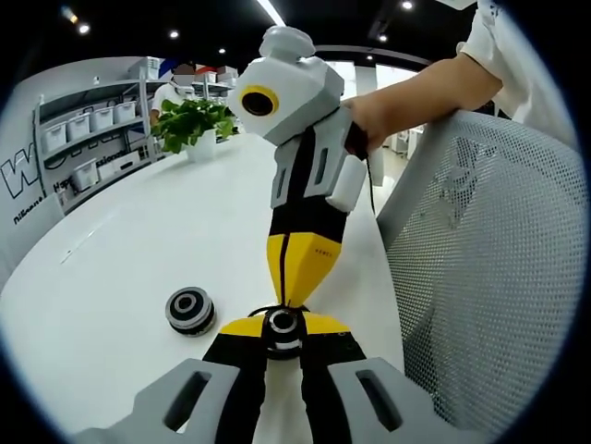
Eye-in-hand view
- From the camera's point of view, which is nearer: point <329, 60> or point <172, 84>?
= point <172, 84>
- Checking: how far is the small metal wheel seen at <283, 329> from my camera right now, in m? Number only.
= 0.116
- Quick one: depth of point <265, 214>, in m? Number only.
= 0.290
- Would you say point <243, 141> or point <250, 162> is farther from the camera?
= point <243, 141>
